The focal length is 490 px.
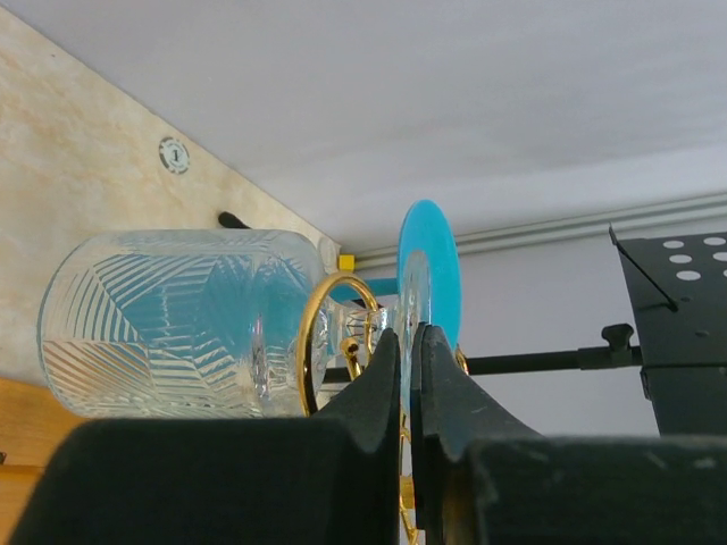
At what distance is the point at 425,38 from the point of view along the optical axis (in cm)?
44.0

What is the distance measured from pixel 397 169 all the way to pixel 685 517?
0.642 m

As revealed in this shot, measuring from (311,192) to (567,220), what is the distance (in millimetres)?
406

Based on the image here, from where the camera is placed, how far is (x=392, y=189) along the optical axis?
0.699 meters

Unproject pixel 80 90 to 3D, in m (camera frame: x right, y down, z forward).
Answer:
(-0.256, -0.166, 0.472)

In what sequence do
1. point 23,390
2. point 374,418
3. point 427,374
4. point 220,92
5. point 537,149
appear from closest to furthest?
point 374,418 → point 427,374 → point 23,390 → point 220,92 → point 537,149

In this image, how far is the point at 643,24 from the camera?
1.343 ft

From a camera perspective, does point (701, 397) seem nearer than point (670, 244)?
Yes

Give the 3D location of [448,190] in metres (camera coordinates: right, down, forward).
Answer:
(0.123, -0.119, 0.700)

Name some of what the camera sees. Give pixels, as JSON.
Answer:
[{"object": "clear cut-pattern wine glass", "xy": [170, 319]}]

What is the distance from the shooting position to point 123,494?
1.29 inches

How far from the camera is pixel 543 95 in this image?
505 millimetres

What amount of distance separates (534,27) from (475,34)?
0.053 meters

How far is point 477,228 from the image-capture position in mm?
816

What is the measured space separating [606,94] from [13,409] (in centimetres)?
59.3

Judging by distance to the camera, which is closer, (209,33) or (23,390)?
(23,390)

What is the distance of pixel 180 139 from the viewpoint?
1.885 feet

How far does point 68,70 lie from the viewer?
465mm
